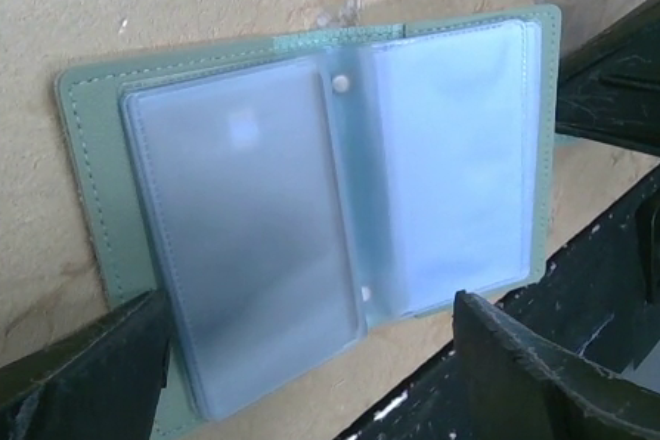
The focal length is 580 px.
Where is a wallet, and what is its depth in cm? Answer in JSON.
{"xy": [313, 183], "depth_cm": 16.9}
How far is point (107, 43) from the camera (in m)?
0.133
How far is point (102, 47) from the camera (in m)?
0.133
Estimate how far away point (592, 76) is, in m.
0.212
